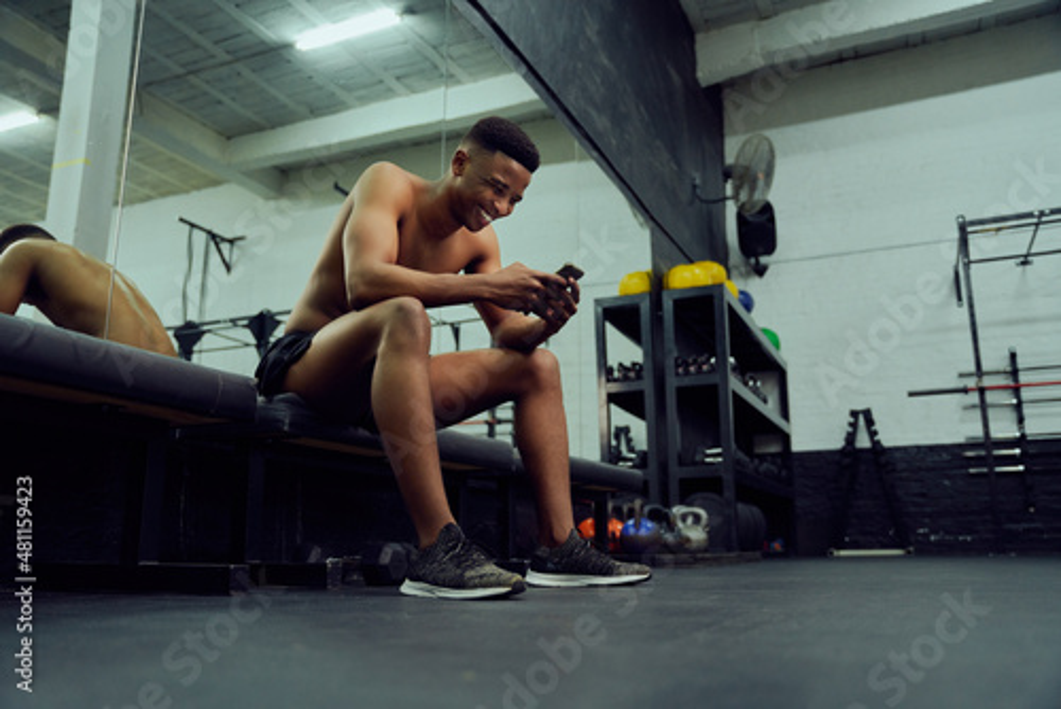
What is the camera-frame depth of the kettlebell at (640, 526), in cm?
338.5
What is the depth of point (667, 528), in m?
3.468
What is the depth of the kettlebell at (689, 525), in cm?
369.9
